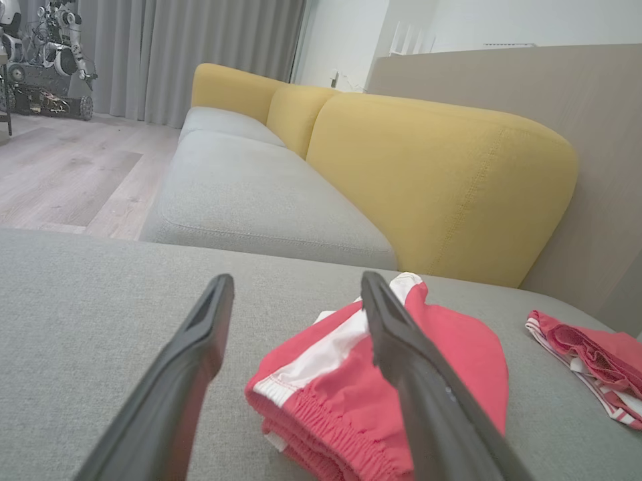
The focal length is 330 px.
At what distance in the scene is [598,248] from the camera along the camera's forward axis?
29.20 inches

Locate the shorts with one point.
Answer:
(455,354)

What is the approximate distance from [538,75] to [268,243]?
34.67 inches

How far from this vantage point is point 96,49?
287.1 cm

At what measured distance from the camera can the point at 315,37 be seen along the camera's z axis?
281.8 centimetres

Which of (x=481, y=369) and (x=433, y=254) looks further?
(x=433, y=254)

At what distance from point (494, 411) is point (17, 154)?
7.240 ft

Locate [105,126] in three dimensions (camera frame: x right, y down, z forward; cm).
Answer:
(-182.0, -97.0, 263.4)

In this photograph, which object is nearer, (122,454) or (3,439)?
(122,454)

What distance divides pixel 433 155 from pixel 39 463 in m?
0.829

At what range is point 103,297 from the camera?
29.9cm

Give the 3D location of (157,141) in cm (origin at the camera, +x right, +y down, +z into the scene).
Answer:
(-134.5, -81.6, 261.5)

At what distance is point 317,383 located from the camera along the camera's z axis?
7.92 inches

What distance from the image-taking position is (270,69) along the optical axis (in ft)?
11.297

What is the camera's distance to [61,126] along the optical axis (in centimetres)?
224.4

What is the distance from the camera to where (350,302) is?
0.410m

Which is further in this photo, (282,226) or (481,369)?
(282,226)

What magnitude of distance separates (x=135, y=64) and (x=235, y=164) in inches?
116.61
